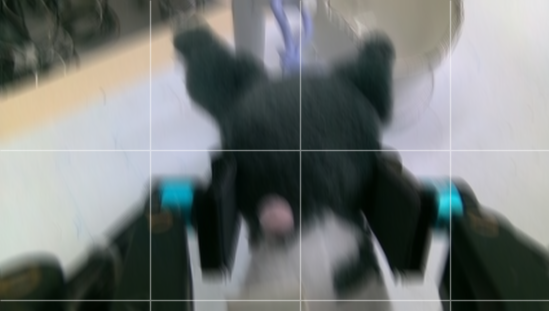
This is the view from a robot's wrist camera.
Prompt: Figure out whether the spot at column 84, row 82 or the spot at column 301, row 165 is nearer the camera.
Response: spot at column 301, row 165

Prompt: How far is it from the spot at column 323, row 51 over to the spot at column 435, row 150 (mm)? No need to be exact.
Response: 150

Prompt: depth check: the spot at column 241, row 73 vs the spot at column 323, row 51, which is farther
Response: spot at column 323, row 51

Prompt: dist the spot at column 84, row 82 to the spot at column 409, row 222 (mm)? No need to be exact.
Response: 360

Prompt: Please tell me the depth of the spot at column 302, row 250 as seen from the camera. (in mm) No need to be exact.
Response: 80

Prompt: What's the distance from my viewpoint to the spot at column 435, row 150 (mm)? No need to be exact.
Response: 280

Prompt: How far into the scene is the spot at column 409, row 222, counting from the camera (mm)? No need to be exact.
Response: 72

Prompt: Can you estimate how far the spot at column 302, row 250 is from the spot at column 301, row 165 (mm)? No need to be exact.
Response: 24

